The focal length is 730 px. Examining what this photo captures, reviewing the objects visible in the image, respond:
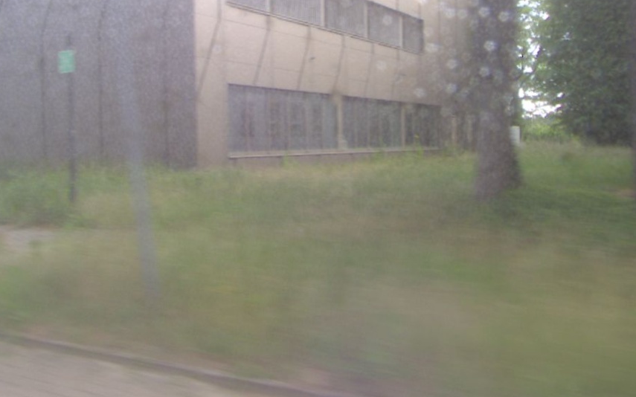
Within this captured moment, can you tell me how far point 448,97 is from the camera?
1562 inches

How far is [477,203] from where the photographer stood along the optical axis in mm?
11688

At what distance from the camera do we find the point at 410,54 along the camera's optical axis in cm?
3500

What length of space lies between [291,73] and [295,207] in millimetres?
11590

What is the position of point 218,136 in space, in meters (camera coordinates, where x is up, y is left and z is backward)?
(1.81, 3.04, -21.91)

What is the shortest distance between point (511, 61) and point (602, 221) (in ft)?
10.5

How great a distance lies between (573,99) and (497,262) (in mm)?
41566

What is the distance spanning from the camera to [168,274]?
18.7 feet

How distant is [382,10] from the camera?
32.5 m

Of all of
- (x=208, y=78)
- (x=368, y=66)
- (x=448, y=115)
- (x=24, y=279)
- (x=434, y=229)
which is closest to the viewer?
(x=24, y=279)

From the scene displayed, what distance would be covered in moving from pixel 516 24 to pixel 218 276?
7.83 meters

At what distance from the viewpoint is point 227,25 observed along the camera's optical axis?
22.2 metres

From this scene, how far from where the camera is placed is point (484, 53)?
13.7 m

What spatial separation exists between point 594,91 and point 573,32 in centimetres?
427

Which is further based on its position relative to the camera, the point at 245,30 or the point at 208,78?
the point at 245,30

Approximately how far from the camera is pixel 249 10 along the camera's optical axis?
2322cm

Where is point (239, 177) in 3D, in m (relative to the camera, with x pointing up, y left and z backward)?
(0.55, 2.12, -19.49)

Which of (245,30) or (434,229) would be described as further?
(245,30)

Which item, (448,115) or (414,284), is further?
(448,115)

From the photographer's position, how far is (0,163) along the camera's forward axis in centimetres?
2192

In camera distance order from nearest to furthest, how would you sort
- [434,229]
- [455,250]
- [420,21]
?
[455,250] < [434,229] < [420,21]

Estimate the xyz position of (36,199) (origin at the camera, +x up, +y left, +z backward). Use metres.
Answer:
(-0.02, 5.40, -13.71)

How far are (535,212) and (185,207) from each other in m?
6.25
